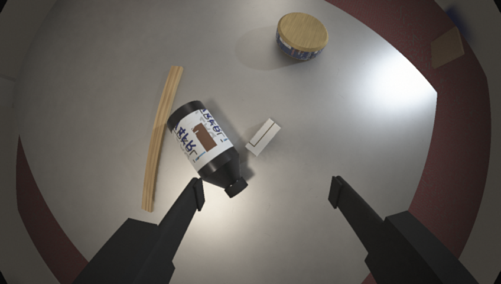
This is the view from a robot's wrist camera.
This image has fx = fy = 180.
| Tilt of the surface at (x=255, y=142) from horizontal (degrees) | 0° |
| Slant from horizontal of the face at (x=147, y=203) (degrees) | 0° |
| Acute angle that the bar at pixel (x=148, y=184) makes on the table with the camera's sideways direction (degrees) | 78° |
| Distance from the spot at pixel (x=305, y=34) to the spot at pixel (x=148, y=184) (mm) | 344 mm |
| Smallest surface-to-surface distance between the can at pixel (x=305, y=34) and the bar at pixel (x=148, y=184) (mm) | 162 mm |
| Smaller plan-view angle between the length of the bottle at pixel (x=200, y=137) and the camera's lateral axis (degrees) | 53° |
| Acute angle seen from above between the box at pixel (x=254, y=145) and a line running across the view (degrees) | 50° |
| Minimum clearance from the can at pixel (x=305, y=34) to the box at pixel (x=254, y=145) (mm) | 113 mm |
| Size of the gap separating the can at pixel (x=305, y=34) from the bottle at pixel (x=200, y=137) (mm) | 152 mm |
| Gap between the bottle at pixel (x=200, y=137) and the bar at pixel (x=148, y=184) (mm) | 25 mm |
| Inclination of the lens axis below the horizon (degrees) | 87° |
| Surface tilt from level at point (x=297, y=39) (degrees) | 0° |
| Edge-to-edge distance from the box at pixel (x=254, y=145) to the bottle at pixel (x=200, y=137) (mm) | 13 mm |
